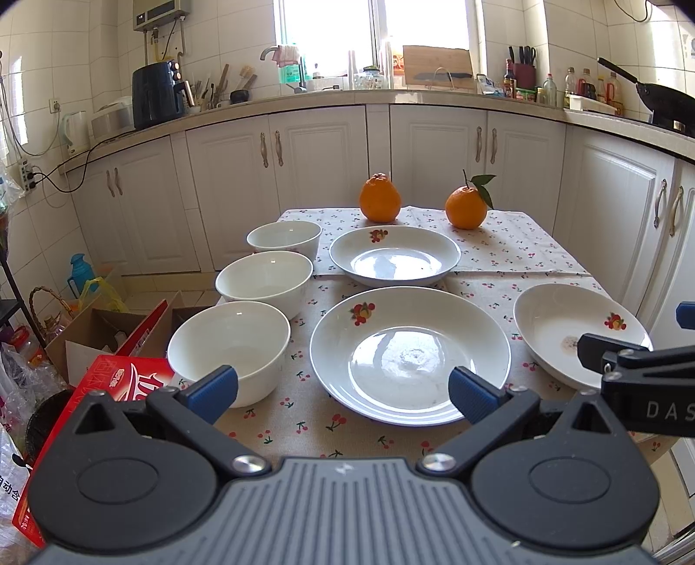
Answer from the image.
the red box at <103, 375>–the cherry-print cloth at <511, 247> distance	0.8 m
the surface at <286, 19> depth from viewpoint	1.3 m
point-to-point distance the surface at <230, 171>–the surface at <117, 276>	0.9 m
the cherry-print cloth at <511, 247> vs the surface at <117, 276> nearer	The cherry-print cloth at <511, 247>
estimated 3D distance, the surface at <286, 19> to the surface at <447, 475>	2.0 m
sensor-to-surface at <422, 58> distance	1.3 m
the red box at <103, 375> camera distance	0.5 m
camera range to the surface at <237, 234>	1.4 m
